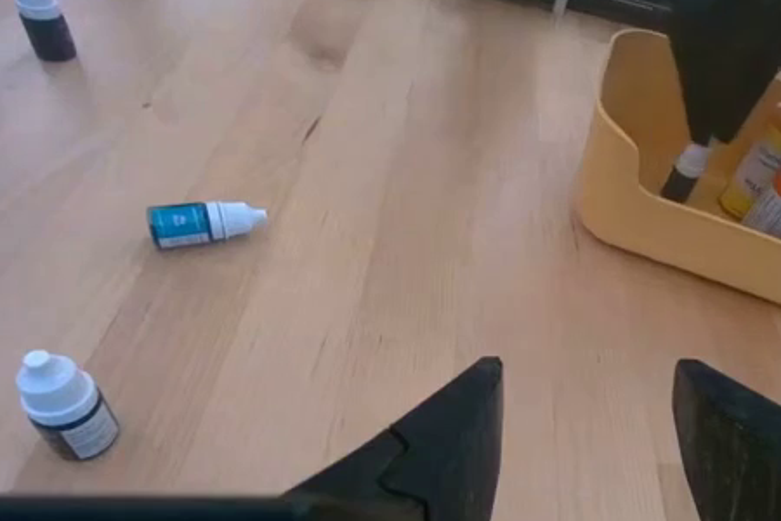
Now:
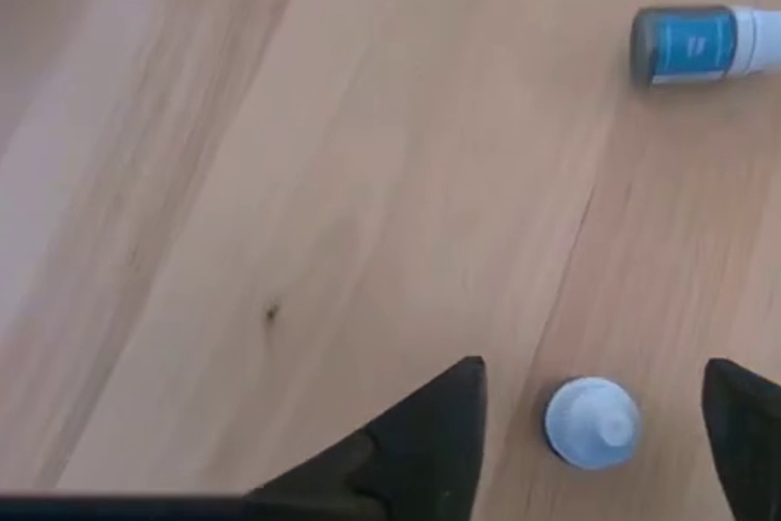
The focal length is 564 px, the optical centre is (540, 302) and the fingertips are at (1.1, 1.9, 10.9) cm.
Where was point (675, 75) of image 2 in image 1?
[174, 237]
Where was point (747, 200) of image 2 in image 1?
[235, 297]
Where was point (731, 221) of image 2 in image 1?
[224, 309]
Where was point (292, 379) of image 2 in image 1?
out of view
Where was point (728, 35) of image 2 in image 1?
[200, 213]
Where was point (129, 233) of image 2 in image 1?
out of view
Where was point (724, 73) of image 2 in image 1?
[209, 235]
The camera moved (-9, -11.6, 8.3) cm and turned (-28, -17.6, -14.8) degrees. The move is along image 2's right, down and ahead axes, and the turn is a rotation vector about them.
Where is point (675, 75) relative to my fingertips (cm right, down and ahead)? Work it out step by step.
In image 1: (174, 237)
Lens distortion: small
With the camera's turn undone = (174, 237) rotated by (28, 17.6, 14.8) degrees = (400, -136)
Shift in x = 400 - 675 = -275 px
Pixels from centre = 400 - 540 = -140 px
Depth = (focal length × move right - pixels from centre × move ahead) / shift = (564 × (-9) - (-140) × 8.3) / (-275) = (-5076 - (-1162)) / (-275) = -3914 / (-275) = 14.2 cm
Right of the camera = (x - centre x) × depth / focal length = (675 - 540) × 14.2 / 564 = 3.4 cm
Down from the camera = (y - centre y) × depth / focal length = (75 - 302) × 14.2 / 564 = -5.7 cm
From the fingertips = (right, down, depth) - fingertips = (3.4, -5.7, 14.2) - (1.1, 1.9, 10.9) = (2.3, -7.6, 3.3) cm
Between the fingers? no
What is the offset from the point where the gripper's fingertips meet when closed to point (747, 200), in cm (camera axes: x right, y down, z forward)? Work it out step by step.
In image 1: (235, 297)
Lens distortion: small
With the camera's turn undone = (235, 297) rotated by (28, 17.6, 14.8) degrees = (452, -49)
Shift in x = 452 - 747 = -295 px
Pixels from centre = 452 - 540 = -88 px
Depth = (focal length × move right - pixels from centre × move ahead) / shift = (564 × (-9) - (-88) × 8.3) / (-295) = (-5076 - (-730.4)) / (-295) = -4345.6 / (-295) = 14.7 cm
Right of the camera = (x - centre x) × depth / focal length = (747 - 540) × 14.7 / 564 = 5.4 cm
Down from the camera = (y - centre y) × depth / focal length = (200 - 302) × 14.7 / 564 = -2.7 cm
From the fingertips = (right, down, depth) - fingertips = (5.4, -2.7, 14.7) - (1.1, 1.9, 10.9) = (4.3, -4.6, 3.8) cm
Between the fingers? no
